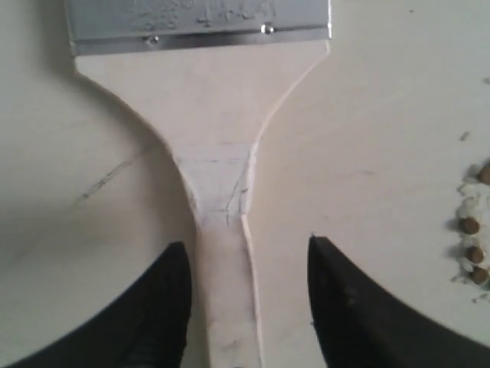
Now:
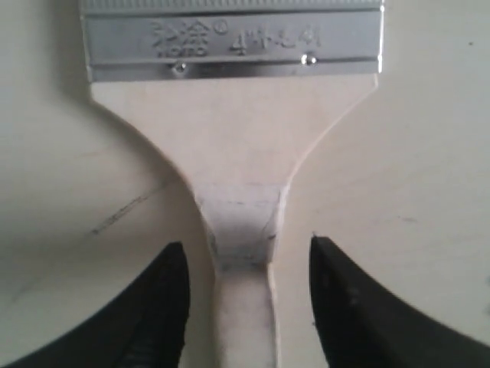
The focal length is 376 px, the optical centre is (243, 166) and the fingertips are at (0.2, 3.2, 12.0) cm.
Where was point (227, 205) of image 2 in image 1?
[203, 164]
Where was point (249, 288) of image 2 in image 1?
[227, 238]
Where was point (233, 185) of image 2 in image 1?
[208, 145]
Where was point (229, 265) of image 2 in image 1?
[207, 217]
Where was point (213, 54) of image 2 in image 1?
[182, 27]
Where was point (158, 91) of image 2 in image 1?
[136, 62]
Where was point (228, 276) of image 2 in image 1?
[207, 227]
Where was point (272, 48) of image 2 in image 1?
[234, 20]
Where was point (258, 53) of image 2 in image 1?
[222, 24]
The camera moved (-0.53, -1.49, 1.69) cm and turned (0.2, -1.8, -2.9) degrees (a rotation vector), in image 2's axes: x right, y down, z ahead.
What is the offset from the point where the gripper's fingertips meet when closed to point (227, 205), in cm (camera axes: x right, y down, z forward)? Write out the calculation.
In image 1: (203, 164)
Lens distortion: small
Corrected for the turn = (203, 164) rotated by (-0.2, 1.8, 2.9) degrees = (215, 164)
Shift in y = 164 - 205 = -41 px
Pixels from centre = 164 - 166 = -2 px
Depth = (focal length * move down - pixels from centre * move ahead) / shift = (376 * (-1.49) - (-2) * 1.69) / (-41) = (-560.24 - (-3.38)) / (-41) = -556.86 / (-41) = 13.6 cm
Right of the camera = (x - centre x) * depth / focal length = (227 - 243) * 13.6 / 376 = -0.6 cm
Down from the camera = (y - centre y) * depth / focal length = (205 - 166) * 13.6 / 376 = 1.4 cm
Offset = (right, down, depth) - fingertips = (-0.6, 1.4, 13.6) - (0.2, 3.2, 12.0) = (-0.8, -1.8, 1.6) cm
Between the fingers? no
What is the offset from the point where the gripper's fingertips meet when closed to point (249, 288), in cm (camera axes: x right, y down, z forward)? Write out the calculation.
In image 1: (227, 238)
Lens distortion: small
Corrected for the turn = (227, 238) rotated by (-0.2, 1.8, 2.9) degrees = (235, 239)
Shift in y = 239 - 288 = -49 px
Pixels from centre = 239 - 166 = 73 px
Depth = (focal length * move down - pixels from centre * move ahead) / shift = (376 * (-1.49) - 73 * 1.69) / (-49) = (-560.24 - 123.37) / (-49) = -683.61 / (-49) = 14.0 cm
Right of the camera = (x - centre x) * depth / focal length = (249 - 243) * 14.0 / 376 = 0.2 cm
Down from the camera = (y - centre y) * depth / focal length = (288 - 166) * 14.0 / 376 = 4.5 cm
Offset = (right, down, depth) - fingertips = (0.2, 4.5, 14.0) - (0.2, 3.2, 12.0) = (0.0, 1.3, 2.0) cm
Between the fingers? no
